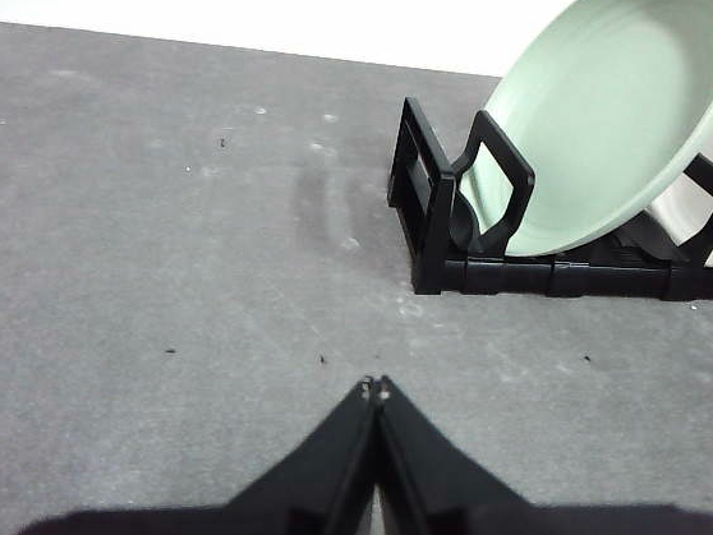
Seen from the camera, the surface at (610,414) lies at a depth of 11.3 in.
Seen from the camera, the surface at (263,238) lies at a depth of 15.0 in.
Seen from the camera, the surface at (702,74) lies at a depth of 12.0 in.
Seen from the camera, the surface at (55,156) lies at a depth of 17.1 in.
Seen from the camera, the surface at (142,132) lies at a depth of 19.2 in.
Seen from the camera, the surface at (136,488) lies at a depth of 9.0 in.
